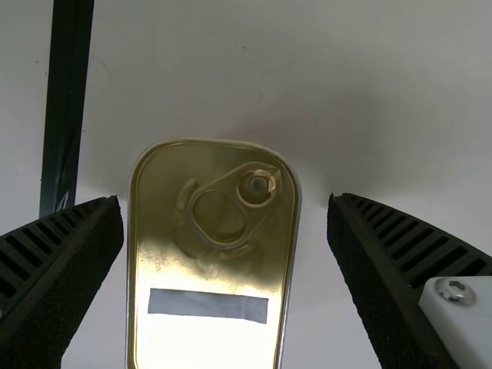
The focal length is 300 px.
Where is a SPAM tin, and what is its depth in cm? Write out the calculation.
Location: (215, 269)
Endpoints: (127, 253), (293, 256)
Size in the image = √((293 - 127)² + (256 - 253)²) = 166 px
Actual size ≈ 5.9 cm
Depth = focal length × actual size / size in the image = 300 × 5.9 / 166 = 10.7 cm
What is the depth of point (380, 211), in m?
0.100
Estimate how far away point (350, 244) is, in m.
0.094
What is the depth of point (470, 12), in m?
0.128
